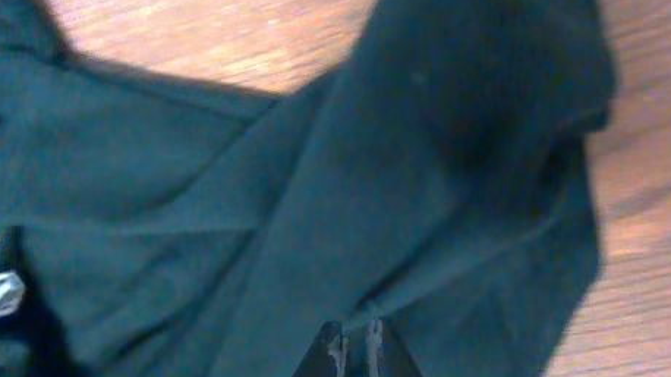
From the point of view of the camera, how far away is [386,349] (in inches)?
3.05

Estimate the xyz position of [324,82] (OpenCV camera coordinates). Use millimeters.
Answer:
(-5, -50, 223)

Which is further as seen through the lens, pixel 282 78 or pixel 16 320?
pixel 16 320

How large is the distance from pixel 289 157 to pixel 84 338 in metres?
0.14

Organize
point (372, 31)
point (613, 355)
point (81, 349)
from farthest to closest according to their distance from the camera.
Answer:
point (81, 349), point (372, 31), point (613, 355)

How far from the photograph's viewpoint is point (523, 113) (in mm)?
200

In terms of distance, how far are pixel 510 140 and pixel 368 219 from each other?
7.1 centimetres

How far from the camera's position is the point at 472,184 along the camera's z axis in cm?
20.4

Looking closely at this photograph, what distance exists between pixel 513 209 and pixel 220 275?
13.8cm

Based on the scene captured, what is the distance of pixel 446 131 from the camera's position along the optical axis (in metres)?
0.21

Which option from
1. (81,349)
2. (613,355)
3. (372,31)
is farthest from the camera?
(81,349)

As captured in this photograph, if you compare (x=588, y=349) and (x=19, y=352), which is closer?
(x=588, y=349)

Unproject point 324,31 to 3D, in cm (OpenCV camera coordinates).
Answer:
(-0.5, -7.5, 22.6)

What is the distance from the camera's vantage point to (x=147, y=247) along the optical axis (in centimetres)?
24.0

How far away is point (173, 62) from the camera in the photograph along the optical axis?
0.805ft

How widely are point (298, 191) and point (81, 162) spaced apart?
0.12 meters

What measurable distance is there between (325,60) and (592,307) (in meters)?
0.16

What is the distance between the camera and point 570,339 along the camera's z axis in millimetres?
191

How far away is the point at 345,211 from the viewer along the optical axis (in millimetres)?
215

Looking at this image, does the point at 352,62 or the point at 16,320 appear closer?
the point at 352,62

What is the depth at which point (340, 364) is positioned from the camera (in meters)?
0.07

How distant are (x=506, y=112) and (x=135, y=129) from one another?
0.18m

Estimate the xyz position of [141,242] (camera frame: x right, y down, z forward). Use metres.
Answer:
(-0.096, 0.027, 0.241)
